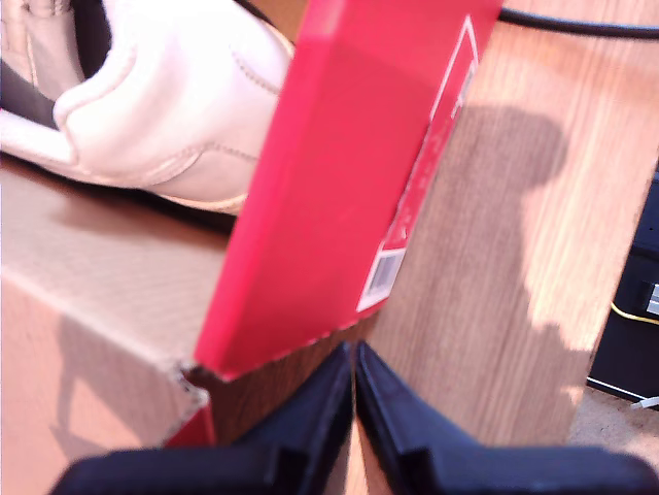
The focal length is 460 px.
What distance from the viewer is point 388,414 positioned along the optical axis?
0.089 meters

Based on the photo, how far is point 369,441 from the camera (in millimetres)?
104

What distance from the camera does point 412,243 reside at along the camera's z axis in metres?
0.180

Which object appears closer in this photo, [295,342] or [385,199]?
[295,342]

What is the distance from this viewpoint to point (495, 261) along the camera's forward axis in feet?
0.557

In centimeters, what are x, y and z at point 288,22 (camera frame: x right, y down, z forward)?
(-2.2, -9.9, 19.7)

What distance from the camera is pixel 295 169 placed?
72mm

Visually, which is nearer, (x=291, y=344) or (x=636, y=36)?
(x=291, y=344)

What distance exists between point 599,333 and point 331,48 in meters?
0.139

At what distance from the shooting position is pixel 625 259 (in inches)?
6.15

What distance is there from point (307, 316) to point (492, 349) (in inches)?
3.80

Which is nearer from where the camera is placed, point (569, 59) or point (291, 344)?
point (291, 344)

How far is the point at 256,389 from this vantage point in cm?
20.5

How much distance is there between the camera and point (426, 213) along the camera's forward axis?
178 mm

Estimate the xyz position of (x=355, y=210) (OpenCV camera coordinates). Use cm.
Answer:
(0.3, -1.0, 10.2)

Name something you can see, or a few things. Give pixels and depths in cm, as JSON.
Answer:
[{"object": "shoebox", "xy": [340, 185], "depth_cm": 9.0}]

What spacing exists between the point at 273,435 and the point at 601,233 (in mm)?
131

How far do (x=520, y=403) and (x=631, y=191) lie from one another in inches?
3.22
